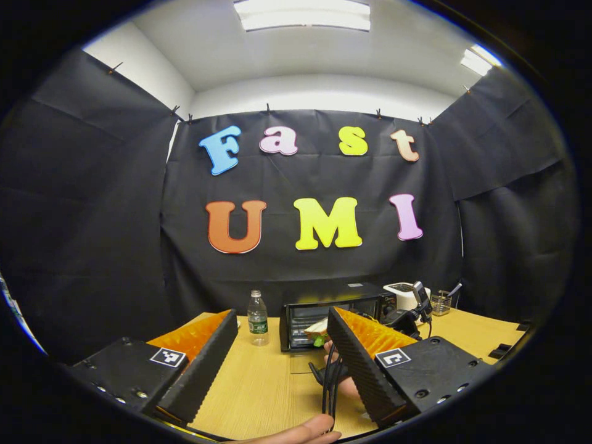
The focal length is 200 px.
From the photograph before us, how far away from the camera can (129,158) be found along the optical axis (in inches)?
24.27

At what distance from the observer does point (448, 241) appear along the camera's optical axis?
88.3 centimetres

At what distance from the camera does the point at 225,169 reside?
976mm

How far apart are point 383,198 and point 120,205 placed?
1.302 meters

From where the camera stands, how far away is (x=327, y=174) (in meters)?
1.028

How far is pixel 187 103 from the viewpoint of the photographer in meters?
1.383

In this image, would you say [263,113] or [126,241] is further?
[263,113]

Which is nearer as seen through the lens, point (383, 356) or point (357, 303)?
point (383, 356)

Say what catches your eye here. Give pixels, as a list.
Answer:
- water bottle (257, 317)
- sandwich (317, 328)
- wooden table (264, 395)

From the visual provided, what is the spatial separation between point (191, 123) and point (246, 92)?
0.828 m

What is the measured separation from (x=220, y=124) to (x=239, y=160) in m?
0.349

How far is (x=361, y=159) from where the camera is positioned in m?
1.071

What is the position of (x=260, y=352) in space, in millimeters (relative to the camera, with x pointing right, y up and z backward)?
(-97, -427, -444)

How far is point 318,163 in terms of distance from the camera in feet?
3.418

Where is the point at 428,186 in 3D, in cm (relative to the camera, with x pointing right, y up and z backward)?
(81.6, 24.9, -99.6)

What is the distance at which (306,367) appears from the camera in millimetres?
368

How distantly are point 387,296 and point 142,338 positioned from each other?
1.005 meters

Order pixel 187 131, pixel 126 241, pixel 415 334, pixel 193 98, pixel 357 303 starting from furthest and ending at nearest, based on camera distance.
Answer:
pixel 193 98 > pixel 187 131 > pixel 126 241 > pixel 357 303 > pixel 415 334
